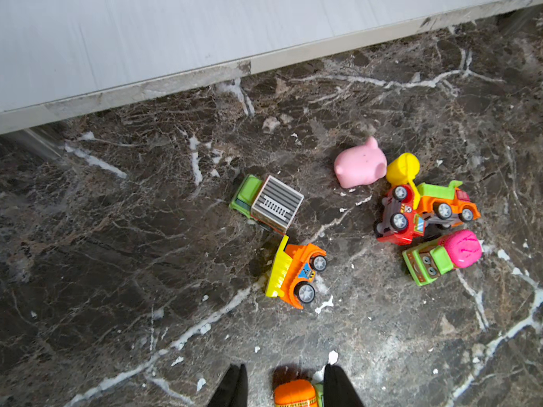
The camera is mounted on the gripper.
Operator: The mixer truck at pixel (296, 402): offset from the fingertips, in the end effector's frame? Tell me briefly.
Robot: You'd move 0.3 in right, 3.5 in down and 1.8 in forward.
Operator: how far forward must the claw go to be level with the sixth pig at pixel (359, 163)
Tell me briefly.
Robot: 5.8 in.
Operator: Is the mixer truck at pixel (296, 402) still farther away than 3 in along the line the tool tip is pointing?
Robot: No.
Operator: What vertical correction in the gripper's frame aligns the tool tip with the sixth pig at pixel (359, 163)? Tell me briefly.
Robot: It's 1.4 in up in the gripper's frame.
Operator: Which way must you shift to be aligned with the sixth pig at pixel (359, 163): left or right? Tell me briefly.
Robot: Hmm, right.
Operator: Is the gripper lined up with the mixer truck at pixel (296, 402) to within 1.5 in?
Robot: No.
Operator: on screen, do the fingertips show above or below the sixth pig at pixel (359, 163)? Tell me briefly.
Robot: In the picture, the fingertips are below the sixth pig at pixel (359, 163).
